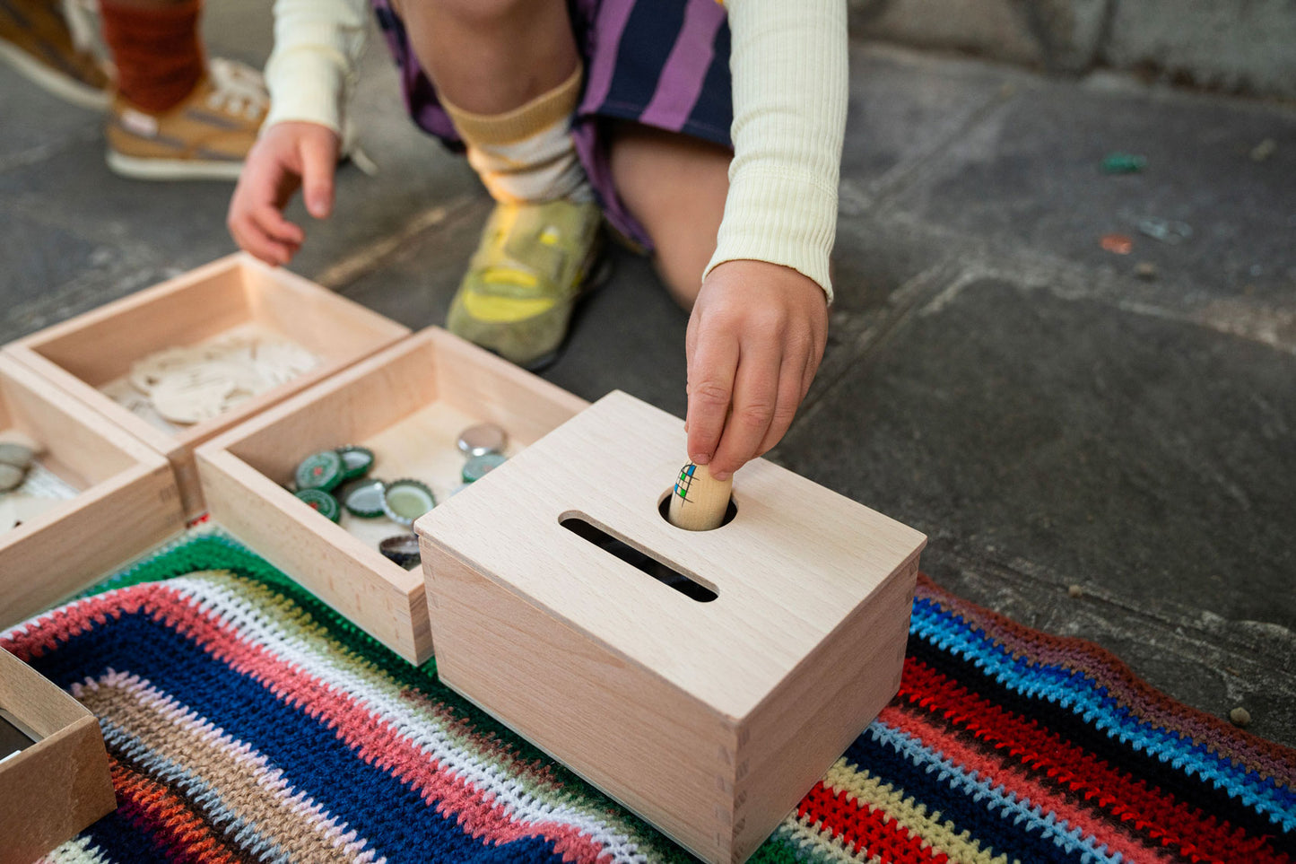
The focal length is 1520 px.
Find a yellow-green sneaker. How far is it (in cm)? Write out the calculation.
Position in the image: (526, 279)
Edges: (488, 348), (571, 201)
Size in pixels = √((571 − 488)² + (348 − 201)²) = 169 px
Actual size ≈ 12.0 cm
Distance from the camera = focal length × actual size / size in pixels = 1520 × 12.0 / 169 = 107.9 cm
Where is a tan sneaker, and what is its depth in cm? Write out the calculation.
Position in the image: (192, 128)
Edges: (108, 163), (268, 98)
Size in pixels = √((268 − 108)² + (163 − 98)²) = 173 px
Actual size ≈ 15.2 cm
Distance from the camera = focal length × actual size / size in pixels = 1520 × 15.2 / 173 = 133.5 cm
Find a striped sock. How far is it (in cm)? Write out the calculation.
Position in the image: (527, 147)
Edges: (459, 135), (576, 153)
Size in pixels = √((576 − 459)² + (153 − 135)²) = 118 px
Actual size ≈ 8.2 cm
Distance from the camera = focal length × actual size / size in pixels = 1520 × 8.2 / 118 = 105.6 cm
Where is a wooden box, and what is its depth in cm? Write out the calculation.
Position in the image: (404, 447)
Edges: (261, 553), (509, 363)
Size in pixels = √((509 − 261)² + (553 − 363)²) = 312 px
Actual size ≈ 19.0 cm
Distance from the camera = focal length × actual size / size in pixels = 1520 × 19.0 / 312 = 92.6 cm
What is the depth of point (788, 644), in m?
0.697
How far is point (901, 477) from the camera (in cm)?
96.2
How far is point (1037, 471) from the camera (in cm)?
96.7
